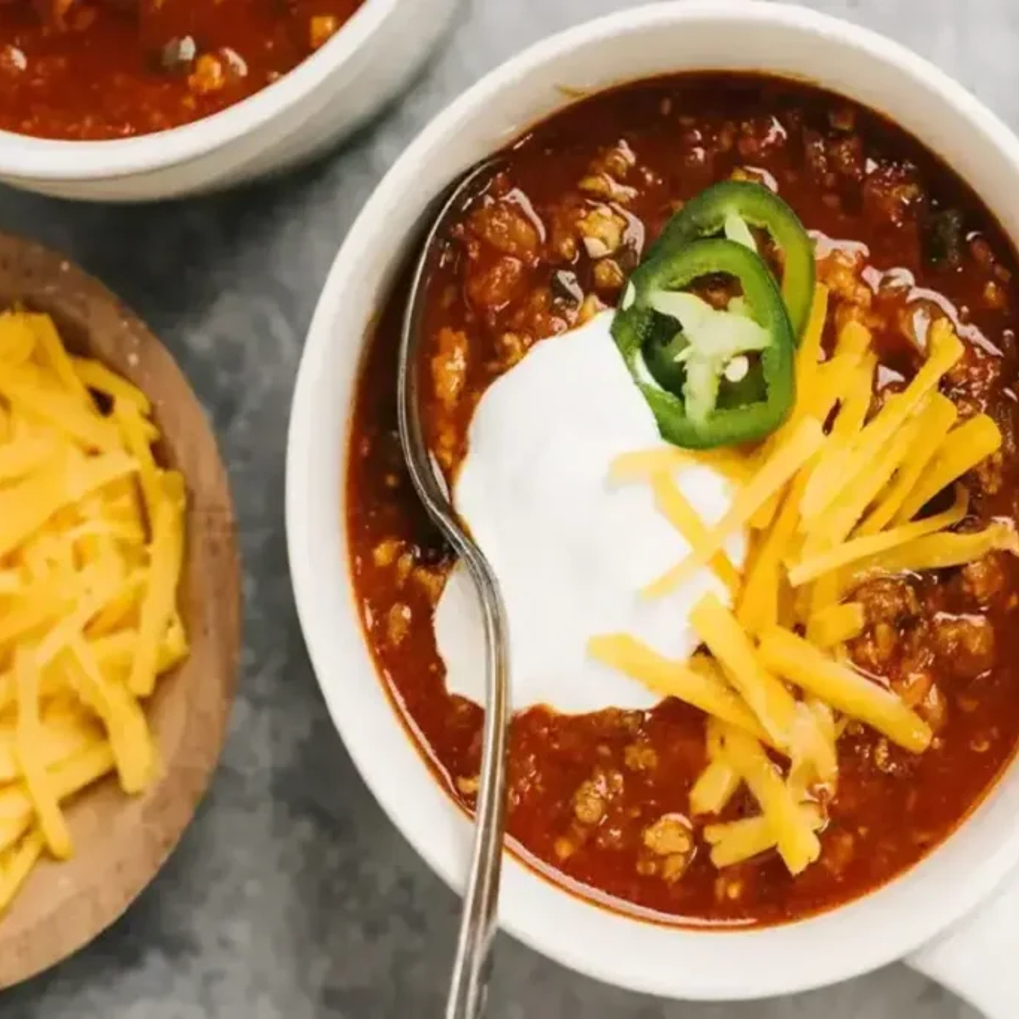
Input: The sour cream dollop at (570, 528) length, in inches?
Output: 2.0 inches
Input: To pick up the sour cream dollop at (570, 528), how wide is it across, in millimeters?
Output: 37 millimeters
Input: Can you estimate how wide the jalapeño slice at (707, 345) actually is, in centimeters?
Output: 2.7 centimeters
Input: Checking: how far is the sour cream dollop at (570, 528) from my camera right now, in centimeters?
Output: 33.4 centimeters
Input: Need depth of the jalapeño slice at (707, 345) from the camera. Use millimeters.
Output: 330 millimeters
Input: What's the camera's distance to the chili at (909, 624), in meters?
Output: 0.343 meters
